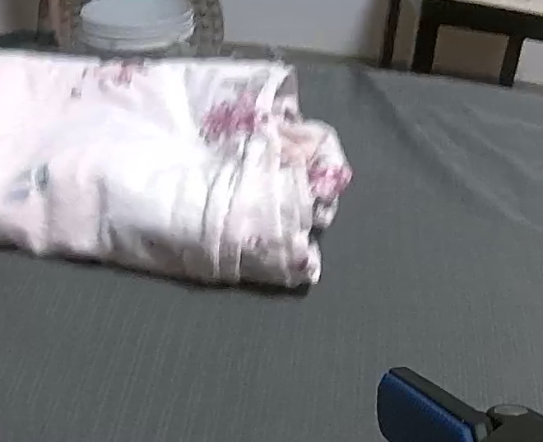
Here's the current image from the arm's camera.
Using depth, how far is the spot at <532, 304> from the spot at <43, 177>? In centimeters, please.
24.6 cm.
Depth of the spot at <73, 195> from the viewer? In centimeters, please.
27.3 cm.
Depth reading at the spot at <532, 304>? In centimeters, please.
28.1 cm.
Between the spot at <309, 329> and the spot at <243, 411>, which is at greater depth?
The spot at <309, 329>.
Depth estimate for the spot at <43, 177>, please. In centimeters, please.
27.8 cm.
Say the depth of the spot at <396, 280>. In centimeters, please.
28.8 cm.
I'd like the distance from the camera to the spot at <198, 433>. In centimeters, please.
21.2 cm.
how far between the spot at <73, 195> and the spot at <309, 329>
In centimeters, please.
12.4 cm.
